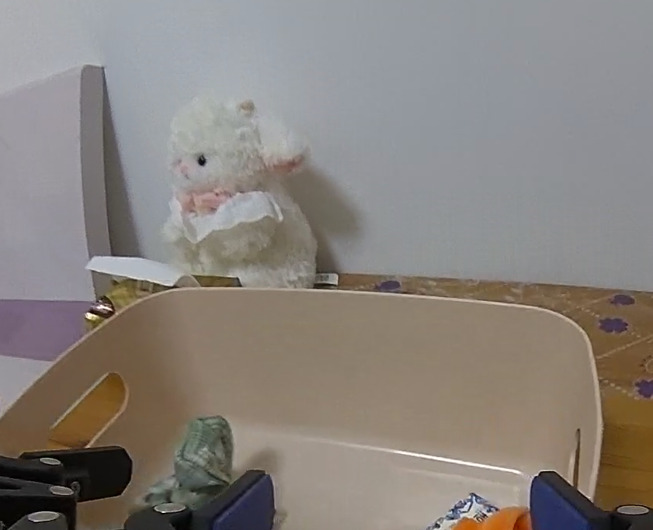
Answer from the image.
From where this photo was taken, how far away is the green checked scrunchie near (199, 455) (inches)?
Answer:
Approx. 12.2in.
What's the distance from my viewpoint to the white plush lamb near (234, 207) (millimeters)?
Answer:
Approx. 534mm.
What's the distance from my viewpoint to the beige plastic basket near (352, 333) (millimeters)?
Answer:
Approx. 350mm.
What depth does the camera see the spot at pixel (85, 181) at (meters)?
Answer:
Approx. 0.660m.
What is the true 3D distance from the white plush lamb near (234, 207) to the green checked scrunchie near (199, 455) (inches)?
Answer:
Approx. 10.8in.
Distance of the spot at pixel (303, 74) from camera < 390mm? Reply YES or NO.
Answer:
NO.
